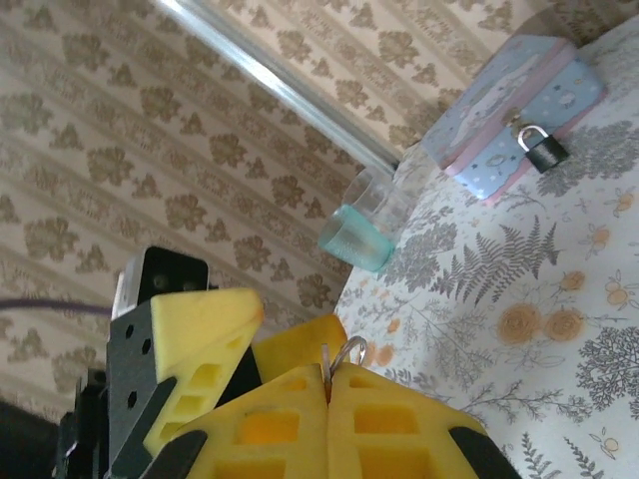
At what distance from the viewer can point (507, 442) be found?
11.40 inches

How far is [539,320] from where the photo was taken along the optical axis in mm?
324

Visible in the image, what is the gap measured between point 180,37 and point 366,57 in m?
0.346

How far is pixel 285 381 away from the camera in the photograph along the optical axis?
8.2cm

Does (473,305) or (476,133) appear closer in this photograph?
(473,305)

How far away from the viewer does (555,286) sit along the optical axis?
12.93 inches

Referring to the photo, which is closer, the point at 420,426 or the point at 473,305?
the point at 420,426

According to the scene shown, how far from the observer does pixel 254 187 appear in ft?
2.380

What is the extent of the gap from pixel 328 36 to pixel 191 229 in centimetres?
40.1

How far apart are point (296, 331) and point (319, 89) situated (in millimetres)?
675

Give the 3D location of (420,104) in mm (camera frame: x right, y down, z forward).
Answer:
(176, -241, 695)

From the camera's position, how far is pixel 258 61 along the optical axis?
0.737 meters

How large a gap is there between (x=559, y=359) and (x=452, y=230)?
0.233 meters

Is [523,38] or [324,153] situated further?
[324,153]

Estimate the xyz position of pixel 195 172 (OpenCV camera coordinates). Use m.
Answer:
(-0.223, -0.117, 0.682)

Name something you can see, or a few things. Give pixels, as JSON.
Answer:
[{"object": "key", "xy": [344, 351]}]

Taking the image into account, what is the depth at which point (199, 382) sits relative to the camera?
0.133 m

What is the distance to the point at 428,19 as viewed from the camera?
1.819 ft
